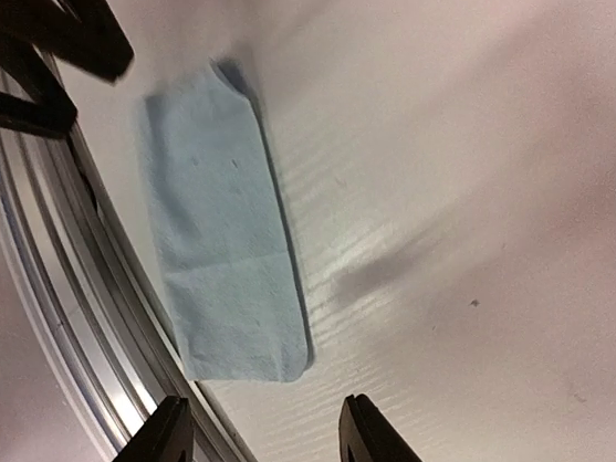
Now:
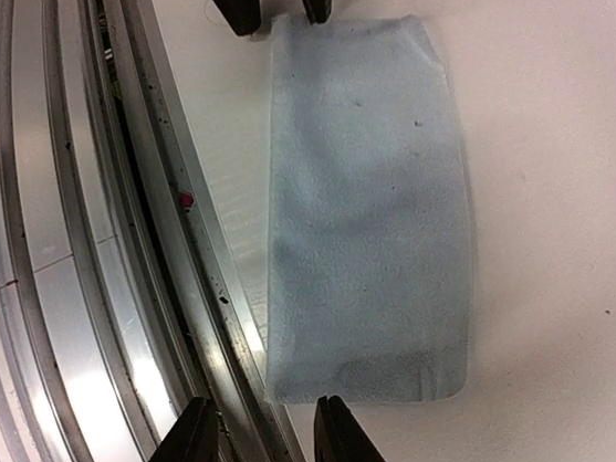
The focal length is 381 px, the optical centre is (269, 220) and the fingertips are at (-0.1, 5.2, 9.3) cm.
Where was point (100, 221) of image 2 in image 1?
[83, 282]
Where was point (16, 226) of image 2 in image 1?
[51, 289]
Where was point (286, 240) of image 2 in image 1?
[170, 278]
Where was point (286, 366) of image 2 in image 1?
[187, 359]
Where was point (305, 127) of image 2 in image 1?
[164, 195]
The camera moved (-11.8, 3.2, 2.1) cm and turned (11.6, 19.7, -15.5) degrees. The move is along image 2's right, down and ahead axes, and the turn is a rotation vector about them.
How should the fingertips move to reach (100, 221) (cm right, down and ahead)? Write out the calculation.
Match in image 1: (83, 282)
Lens distortion: too large to triangulate
Estimated depth ~ 12.1 cm
Right of the camera ~ -5.8 cm
Down from the camera ~ 0.0 cm
Offset = (right, down, depth) - fingertips = (-5.8, 0.0, 12.1) - (-0.1, 5.2, 9.3) = (-5.7, -5.2, 2.8) cm
Is that point where the fingertips would close? no
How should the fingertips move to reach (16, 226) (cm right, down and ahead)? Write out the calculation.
Match in image 1: (51, 289)
Lens distortion: too large to triangulate
Estimated depth ~ 12.4 cm
Right of the camera ~ -9.7 cm
Down from the camera ~ 0.2 cm
Offset = (right, down, depth) - fingertips = (-9.7, 0.2, 12.4) - (-0.1, 5.2, 9.3) = (-9.6, -5.0, 3.1) cm
Is that point where the fingertips would close? no
